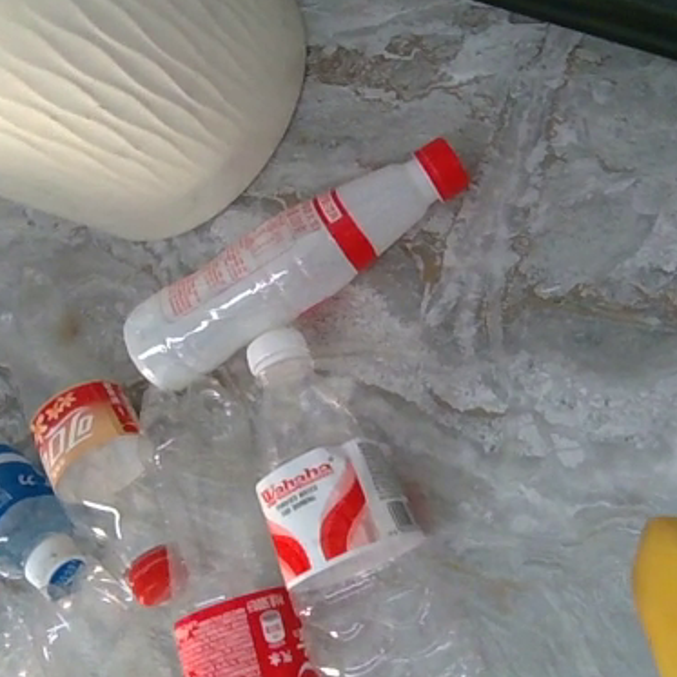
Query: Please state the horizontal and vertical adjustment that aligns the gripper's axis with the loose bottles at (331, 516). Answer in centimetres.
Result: 1.8 centimetres right, 14.4 centimetres down.
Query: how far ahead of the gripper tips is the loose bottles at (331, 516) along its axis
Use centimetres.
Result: 16.3 centimetres.
